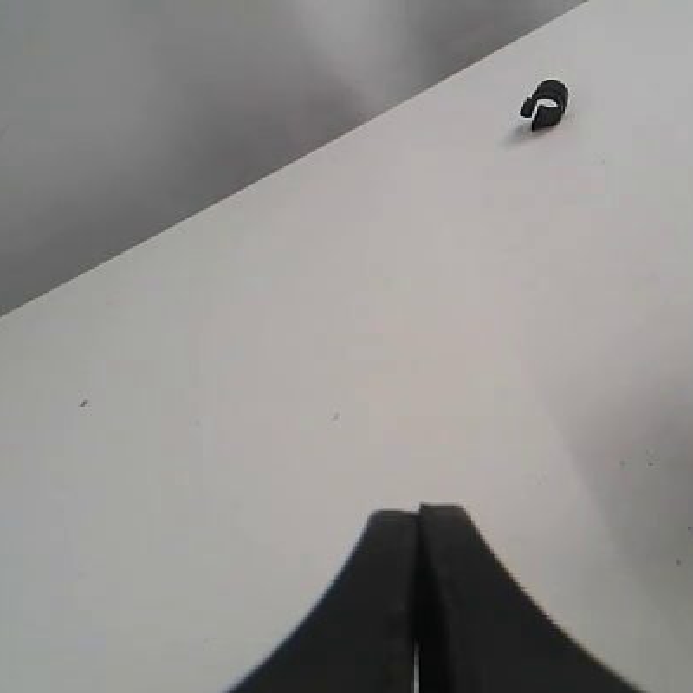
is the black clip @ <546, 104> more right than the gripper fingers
yes

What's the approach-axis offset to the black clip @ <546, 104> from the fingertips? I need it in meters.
roughly 0.438 m

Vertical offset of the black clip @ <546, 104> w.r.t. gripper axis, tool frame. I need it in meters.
up: 0.045 m

